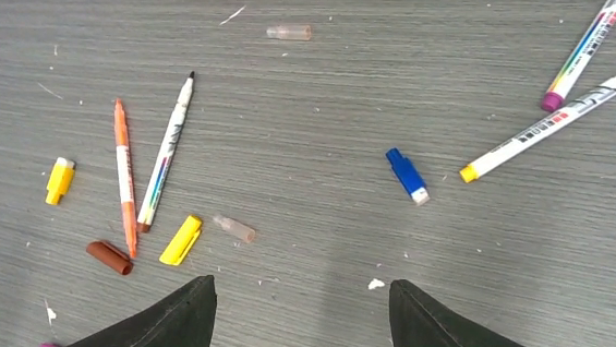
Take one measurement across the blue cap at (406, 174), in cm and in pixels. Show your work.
Real size ≈ 4.1 cm
Opposite edges: (390, 150), (424, 201)
Size in the image = √((424 − 390)² + (201 − 150)²) = 61 px
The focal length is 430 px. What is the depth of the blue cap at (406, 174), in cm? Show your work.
Depth = focal length × real size / size in the image = 430 × 4.1 / 61 = 28.9 cm
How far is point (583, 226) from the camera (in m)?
0.248
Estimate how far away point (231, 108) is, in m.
0.332
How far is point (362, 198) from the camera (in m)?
0.291
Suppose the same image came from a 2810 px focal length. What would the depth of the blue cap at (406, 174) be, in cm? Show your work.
Depth = focal length × real size / size in the image = 2810 × 4.1 / 61 = 188.9 cm
